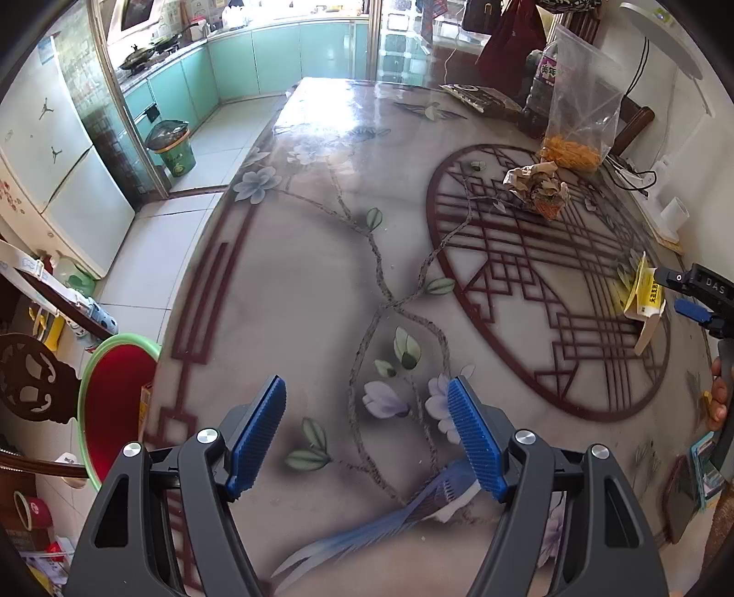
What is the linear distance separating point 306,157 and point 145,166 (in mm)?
1540

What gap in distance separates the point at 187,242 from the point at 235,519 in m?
1.38

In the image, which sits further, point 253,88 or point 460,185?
point 253,88

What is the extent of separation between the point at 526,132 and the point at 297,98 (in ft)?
1.44

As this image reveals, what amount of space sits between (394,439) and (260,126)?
2.18m

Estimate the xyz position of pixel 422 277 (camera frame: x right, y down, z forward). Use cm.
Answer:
(4.8, -2.8, 24.3)

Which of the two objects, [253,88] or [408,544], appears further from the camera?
[253,88]

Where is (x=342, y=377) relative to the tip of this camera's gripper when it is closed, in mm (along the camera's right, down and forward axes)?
(-18, 16, 72)

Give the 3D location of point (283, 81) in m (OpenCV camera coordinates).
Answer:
(-0.735, -1.994, 1.784)

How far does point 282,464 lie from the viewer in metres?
0.17

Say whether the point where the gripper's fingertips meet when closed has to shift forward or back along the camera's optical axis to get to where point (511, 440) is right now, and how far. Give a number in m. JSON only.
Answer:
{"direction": "back", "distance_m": 0.059}

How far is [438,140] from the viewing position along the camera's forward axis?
34.9cm

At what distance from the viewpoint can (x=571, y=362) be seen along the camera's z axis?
21.4cm

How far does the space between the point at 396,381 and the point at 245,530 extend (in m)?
0.17

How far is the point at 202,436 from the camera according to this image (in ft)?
0.23

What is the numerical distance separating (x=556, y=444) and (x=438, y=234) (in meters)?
0.23

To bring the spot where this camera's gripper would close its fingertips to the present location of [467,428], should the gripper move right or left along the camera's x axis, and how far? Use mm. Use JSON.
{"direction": "right", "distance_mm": 37}

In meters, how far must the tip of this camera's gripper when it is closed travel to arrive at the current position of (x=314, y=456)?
0.09

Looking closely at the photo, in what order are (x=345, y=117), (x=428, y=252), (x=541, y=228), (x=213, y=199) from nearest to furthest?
(x=428, y=252) < (x=541, y=228) < (x=345, y=117) < (x=213, y=199)

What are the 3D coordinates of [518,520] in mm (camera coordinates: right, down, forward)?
(34, 47, 43)

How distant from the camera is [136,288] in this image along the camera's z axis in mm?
1040

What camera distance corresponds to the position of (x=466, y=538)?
0.15m

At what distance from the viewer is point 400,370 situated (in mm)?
207

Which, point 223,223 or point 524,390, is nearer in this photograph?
point 524,390

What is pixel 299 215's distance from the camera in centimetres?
27.0

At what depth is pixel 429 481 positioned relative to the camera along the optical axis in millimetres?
172

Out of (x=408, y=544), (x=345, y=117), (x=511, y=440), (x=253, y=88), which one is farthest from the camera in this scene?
(x=253, y=88)
